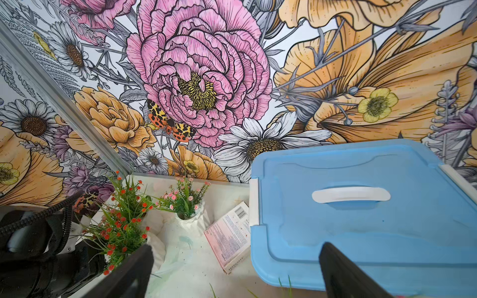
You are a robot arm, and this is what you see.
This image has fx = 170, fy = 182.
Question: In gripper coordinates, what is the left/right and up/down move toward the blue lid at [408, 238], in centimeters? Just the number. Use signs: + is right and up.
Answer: (22.8, -10.0)

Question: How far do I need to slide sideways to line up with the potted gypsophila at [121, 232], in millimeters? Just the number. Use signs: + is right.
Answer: -254

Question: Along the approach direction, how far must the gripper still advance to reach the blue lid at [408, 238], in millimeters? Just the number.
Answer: 90

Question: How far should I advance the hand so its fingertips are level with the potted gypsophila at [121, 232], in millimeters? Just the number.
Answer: 198

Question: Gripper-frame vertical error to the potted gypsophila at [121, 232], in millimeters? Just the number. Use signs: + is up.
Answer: -222

